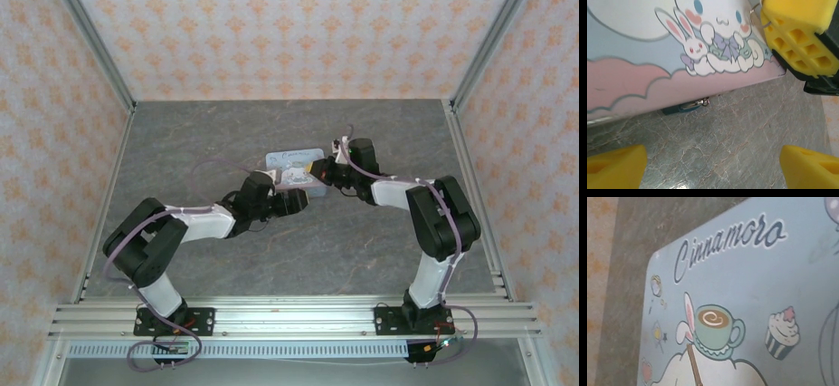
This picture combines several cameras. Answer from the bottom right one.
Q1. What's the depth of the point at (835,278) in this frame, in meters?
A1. about 0.089 meters

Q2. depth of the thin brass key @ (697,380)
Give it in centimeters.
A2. about 12.9 centimeters

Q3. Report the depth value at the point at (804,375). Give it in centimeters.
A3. about 9.1 centimeters

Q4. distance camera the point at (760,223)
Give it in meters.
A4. about 0.117 meters

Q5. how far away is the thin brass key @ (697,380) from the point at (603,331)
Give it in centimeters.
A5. about 53.9 centimeters

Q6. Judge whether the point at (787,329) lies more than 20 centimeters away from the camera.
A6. no

